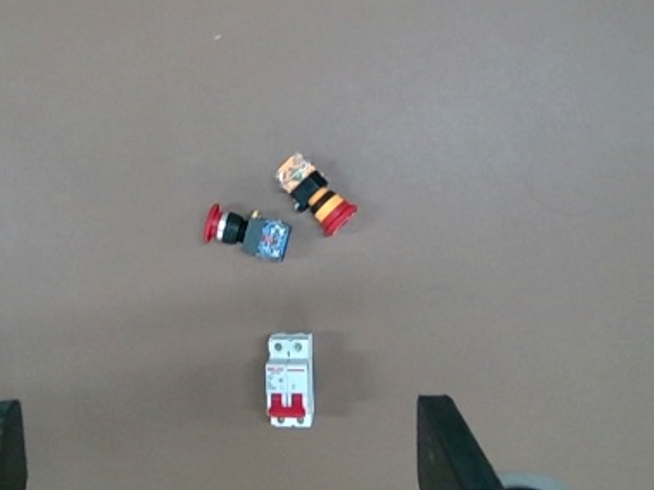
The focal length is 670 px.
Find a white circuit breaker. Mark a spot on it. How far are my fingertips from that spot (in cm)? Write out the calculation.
Where the fingertips would meet: at (220, 409), depth ≈ 16.4 cm
White circuit breaker: at (289, 371), depth ≈ 56.6 cm
Ahead = object depth − fingertip depth = 56.6 − 16.4 = 40.2 cm
Right of the fingertips ≈ 3.2 cm
Down from the fingertips ≈ 11.5 cm
Total distance = √(ahead² + right² + down²) = √(40.2² + 3.2² + 11.5²) = 41.9 cm
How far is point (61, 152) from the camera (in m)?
0.674
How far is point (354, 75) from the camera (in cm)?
63.4
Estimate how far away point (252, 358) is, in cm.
63.5
